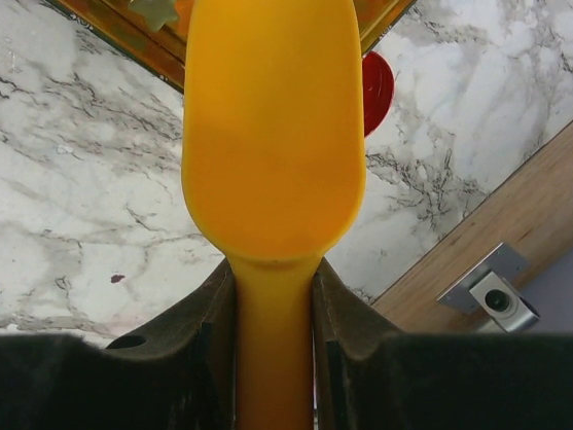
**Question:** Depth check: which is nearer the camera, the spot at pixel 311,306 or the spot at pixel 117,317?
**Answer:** the spot at pixel 311,306

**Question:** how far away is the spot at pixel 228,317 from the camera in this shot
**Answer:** 10.2 centimeters

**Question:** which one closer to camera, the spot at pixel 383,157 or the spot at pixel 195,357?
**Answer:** the spot at pixel 195,357

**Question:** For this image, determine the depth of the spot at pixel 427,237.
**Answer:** 39.4 centimeters

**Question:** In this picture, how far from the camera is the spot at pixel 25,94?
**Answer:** 18.8 centimeters

